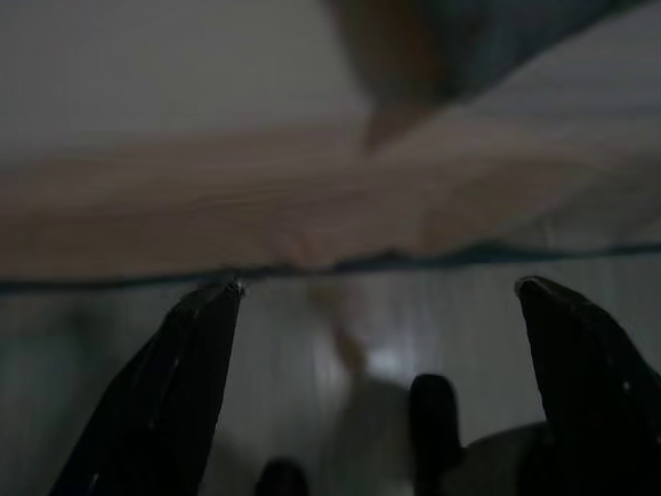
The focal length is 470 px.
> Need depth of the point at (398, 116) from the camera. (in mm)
around 240 millimetres
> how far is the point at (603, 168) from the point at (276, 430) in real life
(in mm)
around 490 millimetres
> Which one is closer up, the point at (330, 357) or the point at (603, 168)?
the point at (603, 168)
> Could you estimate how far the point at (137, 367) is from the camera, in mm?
around 76 millimetres
